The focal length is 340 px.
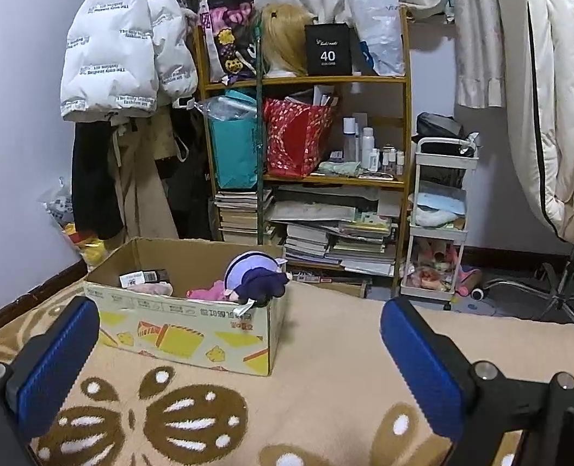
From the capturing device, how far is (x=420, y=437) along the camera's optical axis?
293mm

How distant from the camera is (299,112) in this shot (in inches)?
39.36

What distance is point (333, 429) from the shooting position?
31.7 cm

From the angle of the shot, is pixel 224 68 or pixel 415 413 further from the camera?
pixel 224 68

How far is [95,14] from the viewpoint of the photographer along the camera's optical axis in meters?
0.711

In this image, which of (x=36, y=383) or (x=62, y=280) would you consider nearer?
(x=36, y=383)

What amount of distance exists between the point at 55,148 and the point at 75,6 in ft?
2.139

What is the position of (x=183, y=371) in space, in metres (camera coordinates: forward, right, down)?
(0.385, -0.125, 0.177)

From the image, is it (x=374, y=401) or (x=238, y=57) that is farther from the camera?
(x=238, y=57)

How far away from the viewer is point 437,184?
111.1cm

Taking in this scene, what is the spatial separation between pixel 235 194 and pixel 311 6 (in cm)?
73.9

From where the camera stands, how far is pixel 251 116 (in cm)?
100.1

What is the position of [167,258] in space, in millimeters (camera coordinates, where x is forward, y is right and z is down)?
(495, -183, 42)

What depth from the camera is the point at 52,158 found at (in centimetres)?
107.7

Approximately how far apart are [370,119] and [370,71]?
0.769 feet

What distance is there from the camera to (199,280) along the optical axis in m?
0.503

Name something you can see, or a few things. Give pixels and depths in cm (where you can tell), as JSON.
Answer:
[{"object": "box", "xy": [187, 325], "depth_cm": 36.1}, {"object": "cream office chair", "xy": [568, 124]}, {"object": "wooden shelf", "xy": [369, 182], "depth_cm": 103.1}, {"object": "white puffer jacket", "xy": [122, 48], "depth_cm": 75.0}, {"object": "purple doll", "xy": [255, 277], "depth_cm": 34.6}, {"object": "white trolley", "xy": [440, 222], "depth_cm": 97.4}]

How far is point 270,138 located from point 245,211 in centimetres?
27.3
